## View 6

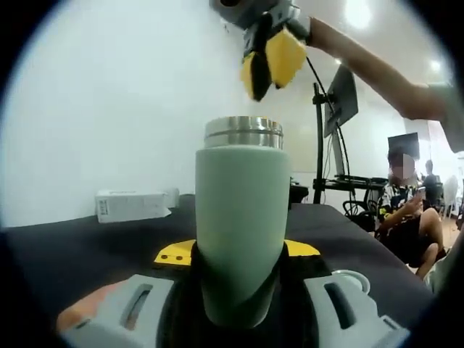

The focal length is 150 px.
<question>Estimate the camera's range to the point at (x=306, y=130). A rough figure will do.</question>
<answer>About 217 cm.</answer>
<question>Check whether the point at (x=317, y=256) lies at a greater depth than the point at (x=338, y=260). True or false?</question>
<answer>false</answer>
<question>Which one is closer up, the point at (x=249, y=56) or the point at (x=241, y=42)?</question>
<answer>Pretty sure it's the point at (x=249, y=56).</answer>
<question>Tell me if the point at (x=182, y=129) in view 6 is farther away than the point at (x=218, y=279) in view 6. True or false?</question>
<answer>true</answer>
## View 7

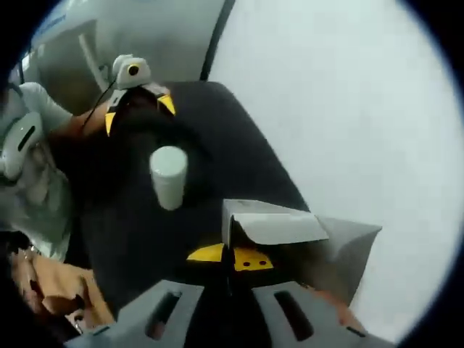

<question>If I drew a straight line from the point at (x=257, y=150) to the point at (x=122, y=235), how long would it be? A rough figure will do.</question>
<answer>Around 51 cm, point to point.</answer>
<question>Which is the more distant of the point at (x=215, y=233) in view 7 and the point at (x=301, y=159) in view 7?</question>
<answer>The farther one is the point at (x=301, y=159) in view 7.</answer>
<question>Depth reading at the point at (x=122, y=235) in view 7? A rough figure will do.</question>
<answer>That's 27 cm.</answer>
